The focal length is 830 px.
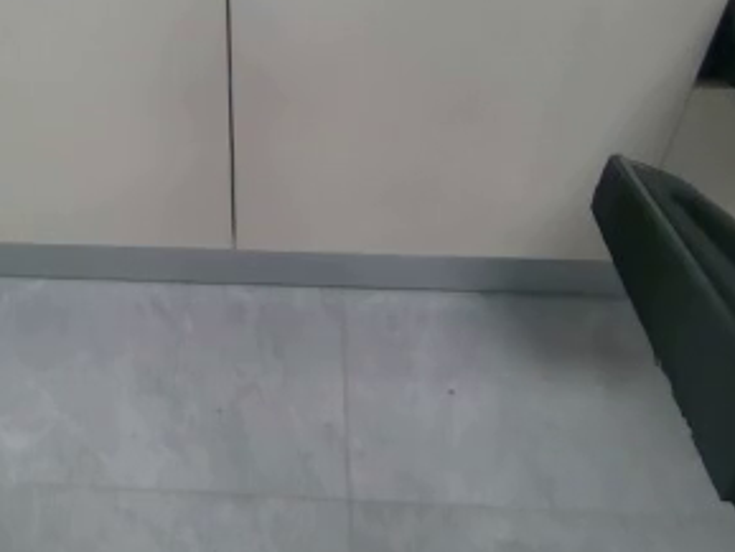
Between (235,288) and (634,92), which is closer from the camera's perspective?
(634,92)

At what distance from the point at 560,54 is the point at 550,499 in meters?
0.43

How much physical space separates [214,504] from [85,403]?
19.5cm

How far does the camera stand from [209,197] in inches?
33.90

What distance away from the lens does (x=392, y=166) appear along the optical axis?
846 mm

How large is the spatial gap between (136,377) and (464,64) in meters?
0.50

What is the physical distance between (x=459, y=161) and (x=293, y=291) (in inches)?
12.04

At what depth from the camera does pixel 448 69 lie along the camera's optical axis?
76.2cm

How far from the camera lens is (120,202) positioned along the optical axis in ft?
2.81

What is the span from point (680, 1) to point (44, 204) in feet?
2.10

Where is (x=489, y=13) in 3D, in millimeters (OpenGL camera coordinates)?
(102, 226, -721)

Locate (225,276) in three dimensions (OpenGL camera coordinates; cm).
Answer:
(-18.1, 0.0, -102.8)

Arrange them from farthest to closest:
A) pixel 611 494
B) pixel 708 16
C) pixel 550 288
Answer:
pixel 550 288 → pixel 611 494 → pixel 708 16

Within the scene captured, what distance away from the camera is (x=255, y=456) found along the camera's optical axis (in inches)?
34.24

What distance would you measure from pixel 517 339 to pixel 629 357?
125 millimetres

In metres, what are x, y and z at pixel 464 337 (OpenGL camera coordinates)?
(0.109, -0.071, -1.016)

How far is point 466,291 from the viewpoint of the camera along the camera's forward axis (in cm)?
106.7

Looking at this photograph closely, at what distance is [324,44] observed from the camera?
2.401ft

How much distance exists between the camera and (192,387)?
923 millimetres

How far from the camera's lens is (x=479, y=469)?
2.909 feet

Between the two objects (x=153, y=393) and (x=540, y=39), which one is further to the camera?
(x=153, y=393)

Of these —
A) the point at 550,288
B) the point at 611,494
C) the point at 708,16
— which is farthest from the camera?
the point at 550,288

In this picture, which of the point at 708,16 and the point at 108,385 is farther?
the point at 108,385
